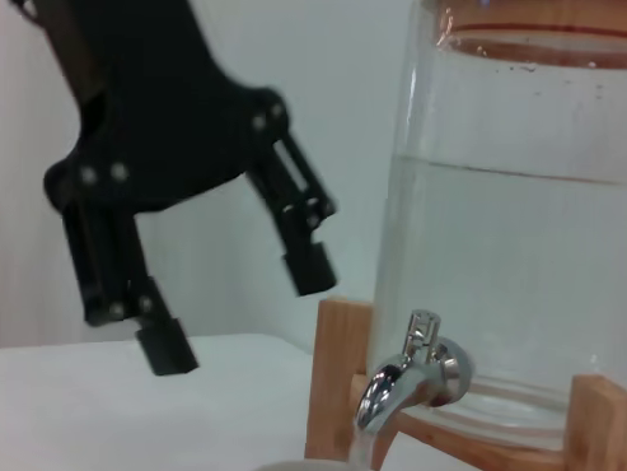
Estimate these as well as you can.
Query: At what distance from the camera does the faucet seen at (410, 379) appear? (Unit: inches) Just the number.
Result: 13.4
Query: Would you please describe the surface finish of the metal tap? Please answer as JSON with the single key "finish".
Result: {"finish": "smooth and shiny, like polished chrome"}
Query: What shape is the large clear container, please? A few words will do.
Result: Roughly cylindrical
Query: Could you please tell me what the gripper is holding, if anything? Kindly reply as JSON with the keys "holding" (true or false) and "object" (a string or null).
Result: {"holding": false, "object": null}
